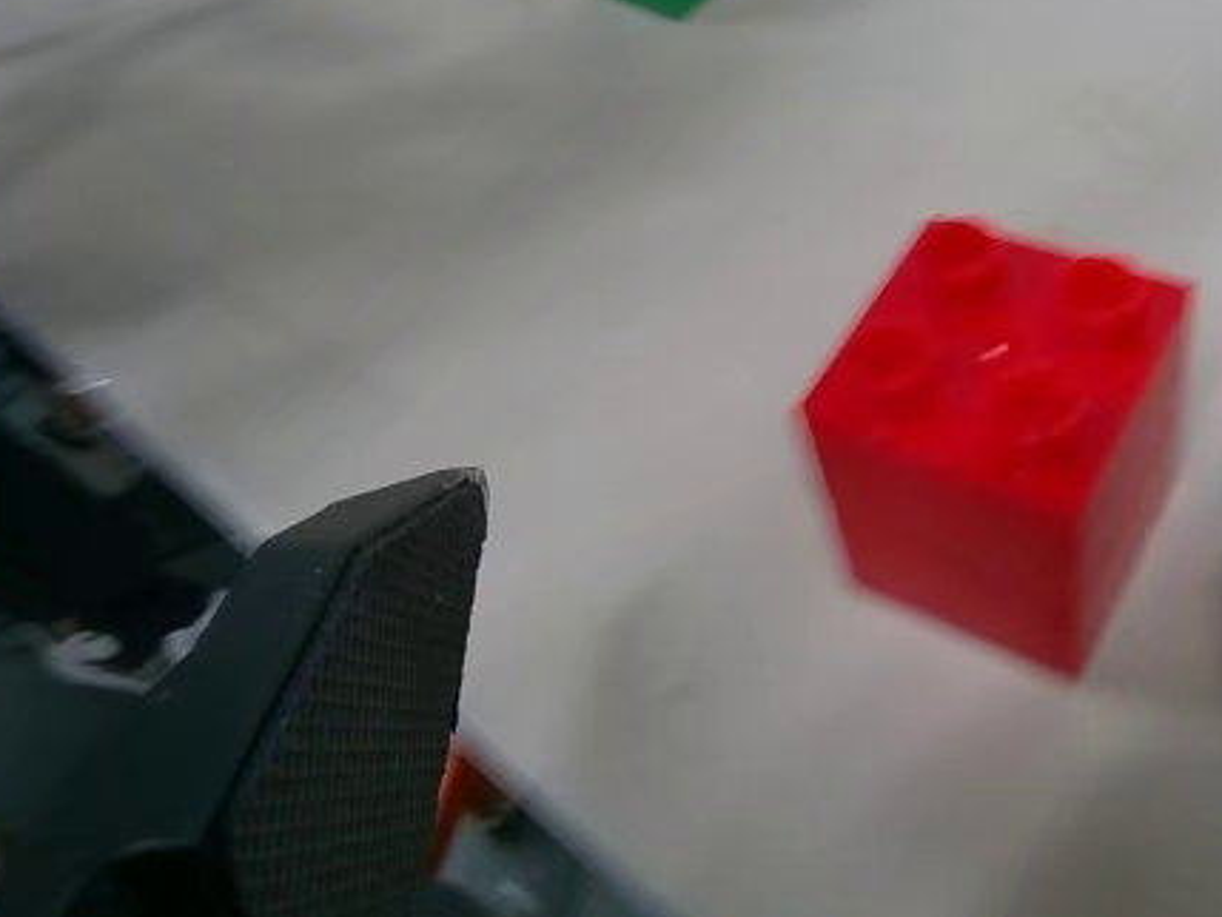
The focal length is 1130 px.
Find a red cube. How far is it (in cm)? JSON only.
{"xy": [992, 417], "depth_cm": 11.1}
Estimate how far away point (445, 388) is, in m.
0.179
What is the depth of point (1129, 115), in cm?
17.9
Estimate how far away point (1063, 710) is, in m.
0.124
